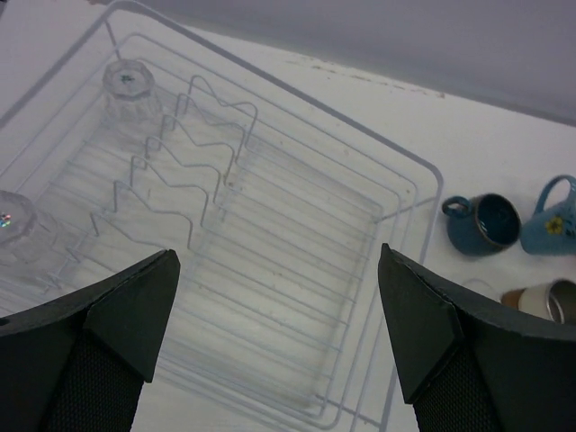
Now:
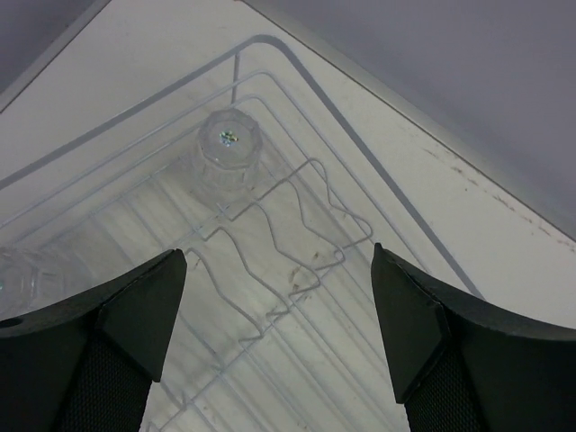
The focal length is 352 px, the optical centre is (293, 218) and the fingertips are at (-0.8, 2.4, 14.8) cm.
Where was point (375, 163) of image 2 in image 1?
[238, 60]
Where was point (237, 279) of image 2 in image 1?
[163, 194]
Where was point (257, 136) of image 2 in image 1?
[147, 73]
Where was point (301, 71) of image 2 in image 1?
[162, 21]
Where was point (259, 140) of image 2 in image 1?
[150, 76]
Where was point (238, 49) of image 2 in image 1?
[105, 17]
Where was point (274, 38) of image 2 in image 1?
[129, 2]
